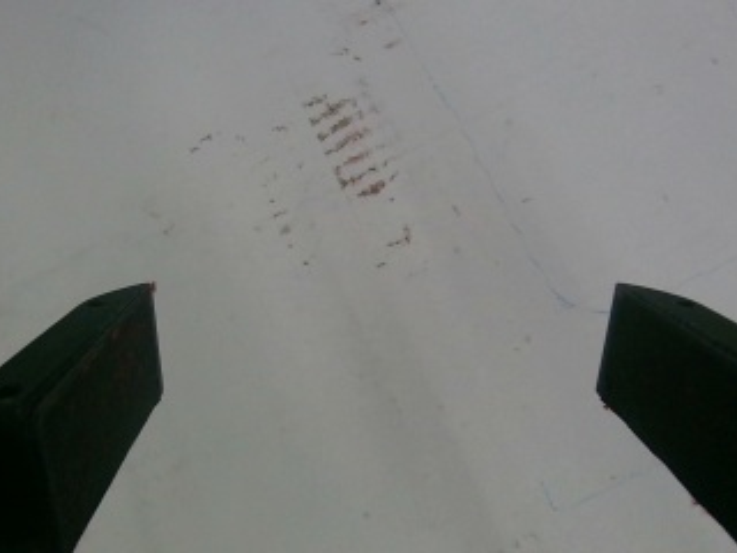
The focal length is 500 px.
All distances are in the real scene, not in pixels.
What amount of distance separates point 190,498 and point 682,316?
0.797 ft

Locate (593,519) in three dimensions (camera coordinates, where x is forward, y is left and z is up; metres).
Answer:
(0.249, -0.108, -0.117)

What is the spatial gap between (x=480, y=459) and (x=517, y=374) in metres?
0.047

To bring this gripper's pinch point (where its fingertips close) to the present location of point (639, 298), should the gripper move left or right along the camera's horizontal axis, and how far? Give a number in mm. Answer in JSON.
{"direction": "right", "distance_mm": 47}

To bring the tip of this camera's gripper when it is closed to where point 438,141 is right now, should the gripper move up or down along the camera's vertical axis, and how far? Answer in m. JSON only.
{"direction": "up", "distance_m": 0.084}

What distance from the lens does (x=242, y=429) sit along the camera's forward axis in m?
0.257

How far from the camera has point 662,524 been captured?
0.816 ft

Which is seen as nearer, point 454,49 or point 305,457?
point 305,457

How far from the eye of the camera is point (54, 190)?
28.6 centimetres

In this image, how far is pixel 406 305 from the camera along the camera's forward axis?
0.272m

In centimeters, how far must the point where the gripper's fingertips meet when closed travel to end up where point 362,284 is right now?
16.2

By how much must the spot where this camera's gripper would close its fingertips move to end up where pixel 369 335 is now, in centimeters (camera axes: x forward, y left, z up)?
(15.6, 0.0, -2.5)

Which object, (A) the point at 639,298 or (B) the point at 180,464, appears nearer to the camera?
(A) the point at 639,298

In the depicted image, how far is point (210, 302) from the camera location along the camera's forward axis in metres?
0.272

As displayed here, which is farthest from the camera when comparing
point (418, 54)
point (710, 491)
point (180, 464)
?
point (418, 54)

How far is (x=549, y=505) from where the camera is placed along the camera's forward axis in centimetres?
25.0

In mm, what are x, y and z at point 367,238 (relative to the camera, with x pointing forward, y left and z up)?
(280, 1, 21)

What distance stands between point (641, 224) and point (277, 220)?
7.87 inches

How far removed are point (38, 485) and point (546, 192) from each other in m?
0.278

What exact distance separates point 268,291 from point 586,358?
17.1 centimetres

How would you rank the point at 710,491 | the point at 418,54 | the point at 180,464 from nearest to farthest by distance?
1. the point at 710,491
2. the point at 180,464
3. the point at 418,54

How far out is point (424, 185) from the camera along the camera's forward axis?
0.942ft

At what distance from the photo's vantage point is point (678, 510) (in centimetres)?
25.0

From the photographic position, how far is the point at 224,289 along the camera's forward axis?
0.897 ft

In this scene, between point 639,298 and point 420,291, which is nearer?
point 639,298

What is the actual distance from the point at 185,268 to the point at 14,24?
211 millimetres

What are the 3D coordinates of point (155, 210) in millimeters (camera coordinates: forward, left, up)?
(284, 124, 38)
